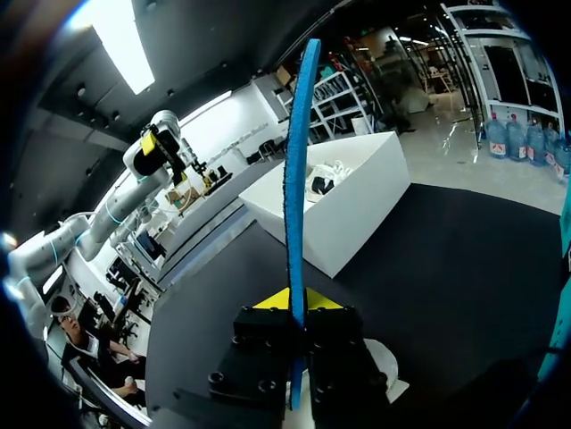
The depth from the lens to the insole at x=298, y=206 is seven centimetres.
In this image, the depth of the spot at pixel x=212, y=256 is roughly sixty-eight centimetres.
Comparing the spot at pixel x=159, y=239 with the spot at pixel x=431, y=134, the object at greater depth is the spot at pixel x=159, y=239.
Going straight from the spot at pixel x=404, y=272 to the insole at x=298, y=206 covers twenty-six centimetres.
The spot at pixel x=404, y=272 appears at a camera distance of twenty-five centimetres.
